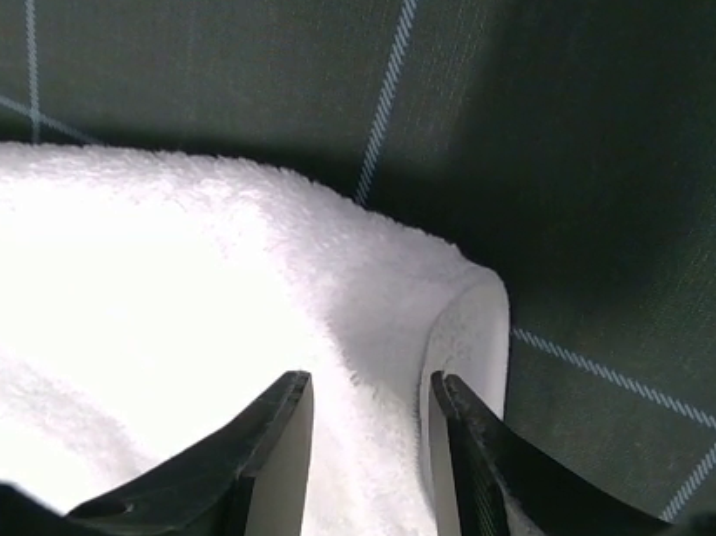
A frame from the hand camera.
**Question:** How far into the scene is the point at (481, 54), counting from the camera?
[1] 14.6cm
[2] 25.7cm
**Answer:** 1

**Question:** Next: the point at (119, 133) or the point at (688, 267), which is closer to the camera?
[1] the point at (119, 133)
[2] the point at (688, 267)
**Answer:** 2

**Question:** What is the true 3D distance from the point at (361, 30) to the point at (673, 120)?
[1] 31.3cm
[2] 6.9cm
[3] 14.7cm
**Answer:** 2

